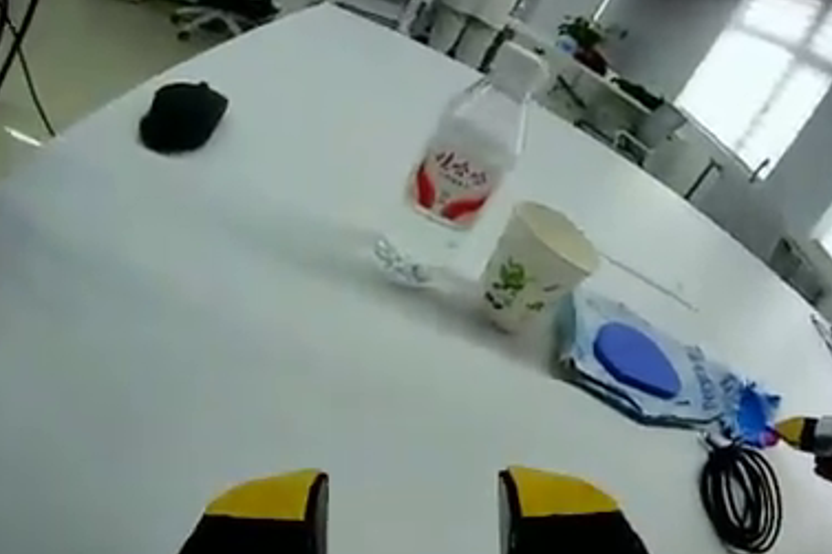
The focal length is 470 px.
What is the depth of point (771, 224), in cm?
151.5
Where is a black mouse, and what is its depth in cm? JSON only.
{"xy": [182, 120], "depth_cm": 31.8}
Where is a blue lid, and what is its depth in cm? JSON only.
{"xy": [627, 352], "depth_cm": 38.1}
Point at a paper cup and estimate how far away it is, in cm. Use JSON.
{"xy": [544, 257], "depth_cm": 29.9}
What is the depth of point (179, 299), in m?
0.239
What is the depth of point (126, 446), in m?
0.170
